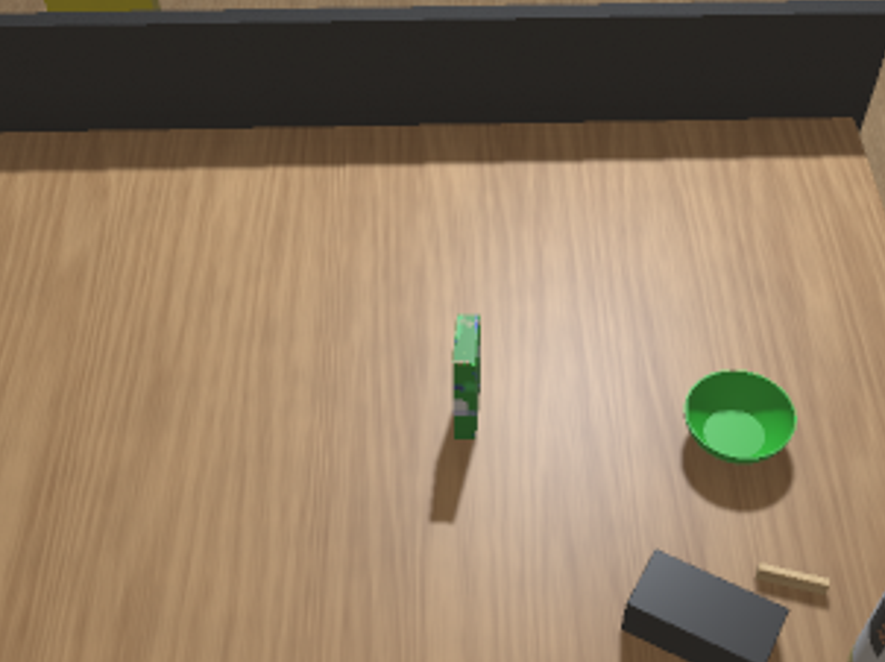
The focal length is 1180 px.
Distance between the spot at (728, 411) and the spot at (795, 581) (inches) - 6.2 inches
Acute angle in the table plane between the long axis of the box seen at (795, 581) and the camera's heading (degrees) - 72°
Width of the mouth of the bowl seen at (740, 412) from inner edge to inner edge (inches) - 3.2 inches
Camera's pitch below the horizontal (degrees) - 49°
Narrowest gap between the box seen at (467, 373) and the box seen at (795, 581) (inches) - 9.2 inches
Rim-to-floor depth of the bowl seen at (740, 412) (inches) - 1.1 inches
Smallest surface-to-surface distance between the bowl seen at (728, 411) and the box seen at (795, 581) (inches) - 3.1 inches
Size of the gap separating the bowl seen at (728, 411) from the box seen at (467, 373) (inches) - 6.2 inches
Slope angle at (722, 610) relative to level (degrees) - 0°
